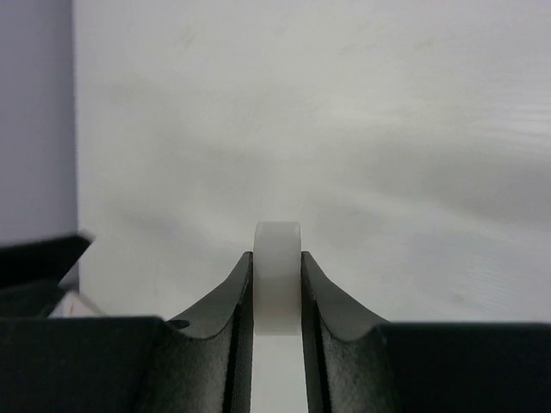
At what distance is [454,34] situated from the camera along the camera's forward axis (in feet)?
0.737

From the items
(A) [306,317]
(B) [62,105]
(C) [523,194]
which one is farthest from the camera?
(B) [62,105]

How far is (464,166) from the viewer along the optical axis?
0.758 ft

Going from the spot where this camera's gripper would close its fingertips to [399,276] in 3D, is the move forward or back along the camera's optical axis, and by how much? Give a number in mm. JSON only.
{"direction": "forward", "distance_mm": 118}

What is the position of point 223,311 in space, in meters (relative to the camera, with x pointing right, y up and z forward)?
(-0.015, -0.025, 0.085)

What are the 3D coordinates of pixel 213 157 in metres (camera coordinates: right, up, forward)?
(-0.076, 0.061, 0.375)

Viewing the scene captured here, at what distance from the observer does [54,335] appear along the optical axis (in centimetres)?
3.4

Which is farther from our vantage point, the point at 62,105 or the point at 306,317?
the point at 62,105

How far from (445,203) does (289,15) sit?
208 mm

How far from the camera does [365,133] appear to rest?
27.0 centimetres

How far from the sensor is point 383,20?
0.821 feet

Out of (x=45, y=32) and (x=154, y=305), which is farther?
(x=45, y=32)

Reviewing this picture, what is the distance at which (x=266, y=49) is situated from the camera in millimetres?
316

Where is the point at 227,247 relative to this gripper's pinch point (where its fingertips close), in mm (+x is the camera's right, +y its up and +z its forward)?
(-60, -22, 231)

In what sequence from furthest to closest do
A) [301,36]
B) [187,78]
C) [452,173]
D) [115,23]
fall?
[115,23] → [187,78] → [301,36] → [452,173]

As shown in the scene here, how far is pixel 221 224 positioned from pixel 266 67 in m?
0.171

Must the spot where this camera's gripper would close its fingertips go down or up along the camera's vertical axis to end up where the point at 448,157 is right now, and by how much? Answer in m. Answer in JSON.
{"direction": "up", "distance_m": 0.056}

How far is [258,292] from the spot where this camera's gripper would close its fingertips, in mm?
25

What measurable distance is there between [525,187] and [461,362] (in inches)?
8.98

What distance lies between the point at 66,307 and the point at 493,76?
795 mm

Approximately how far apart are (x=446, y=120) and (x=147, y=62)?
367mm

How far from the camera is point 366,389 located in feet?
0.165

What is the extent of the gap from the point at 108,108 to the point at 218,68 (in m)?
0.236

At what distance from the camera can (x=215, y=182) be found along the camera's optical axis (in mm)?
379

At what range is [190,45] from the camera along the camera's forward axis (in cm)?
37.6

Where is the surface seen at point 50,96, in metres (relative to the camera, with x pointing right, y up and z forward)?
(-0.415, 0.206, 0.599)

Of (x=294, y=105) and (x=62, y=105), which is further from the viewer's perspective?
(x=62, y=105)
